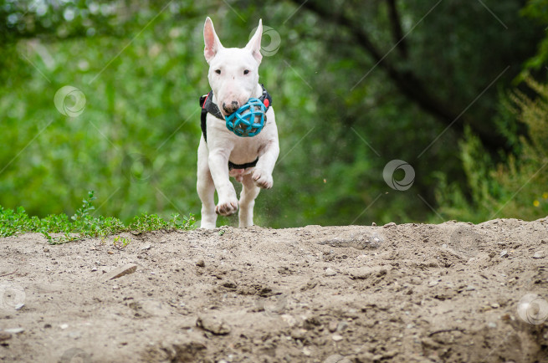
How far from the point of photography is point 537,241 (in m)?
4.26

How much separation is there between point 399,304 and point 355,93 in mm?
9021

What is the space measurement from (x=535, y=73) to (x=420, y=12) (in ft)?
7.58

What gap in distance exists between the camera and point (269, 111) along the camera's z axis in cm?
560

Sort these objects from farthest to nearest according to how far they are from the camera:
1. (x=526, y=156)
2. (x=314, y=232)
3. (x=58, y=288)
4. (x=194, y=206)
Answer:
(x=194, y=206), (x=526, y=156), (x=314, y=232), (x=58, y=288)

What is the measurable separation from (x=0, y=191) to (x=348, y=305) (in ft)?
36.0

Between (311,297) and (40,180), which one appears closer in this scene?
(311,297)

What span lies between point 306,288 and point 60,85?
10.9 m

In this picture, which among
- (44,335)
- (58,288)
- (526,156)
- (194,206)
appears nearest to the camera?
(44,335)

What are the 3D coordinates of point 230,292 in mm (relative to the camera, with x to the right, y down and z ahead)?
(-260, 661, 3666)

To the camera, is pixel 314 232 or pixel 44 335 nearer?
pixel 44 335

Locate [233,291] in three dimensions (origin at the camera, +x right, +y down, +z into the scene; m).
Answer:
(-0.25, 0.66, 3.67)

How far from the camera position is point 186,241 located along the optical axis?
4509mm

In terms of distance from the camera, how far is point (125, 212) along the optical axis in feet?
41.3

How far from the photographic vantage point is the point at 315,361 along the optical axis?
3.00 m

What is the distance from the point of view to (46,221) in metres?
5.08

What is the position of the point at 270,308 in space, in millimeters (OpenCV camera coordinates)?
(-19, 700, 3404)

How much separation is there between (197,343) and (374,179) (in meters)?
9.60

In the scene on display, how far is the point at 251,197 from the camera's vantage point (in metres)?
6.21

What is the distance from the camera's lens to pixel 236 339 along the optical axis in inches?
122

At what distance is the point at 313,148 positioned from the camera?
11647mm

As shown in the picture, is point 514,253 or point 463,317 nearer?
point 463,317

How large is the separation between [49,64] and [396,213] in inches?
330
